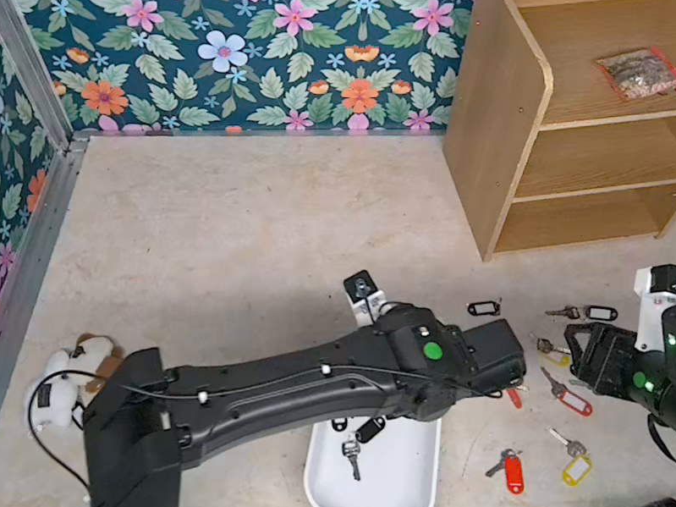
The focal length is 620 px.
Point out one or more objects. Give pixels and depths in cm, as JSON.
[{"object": "wooden shelf cabinet", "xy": [582, 105], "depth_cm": 81.8}]
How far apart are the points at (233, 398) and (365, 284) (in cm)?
24.7
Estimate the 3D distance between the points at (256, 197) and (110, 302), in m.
0.31
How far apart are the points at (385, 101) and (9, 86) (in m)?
0.69
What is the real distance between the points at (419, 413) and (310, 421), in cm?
10.3
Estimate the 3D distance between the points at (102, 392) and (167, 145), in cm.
79.4
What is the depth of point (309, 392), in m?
0.47
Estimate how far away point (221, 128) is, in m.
1.26
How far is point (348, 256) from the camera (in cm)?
105.0
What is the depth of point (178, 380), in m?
0.45
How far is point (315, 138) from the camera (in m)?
1.23
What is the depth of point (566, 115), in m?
0.80
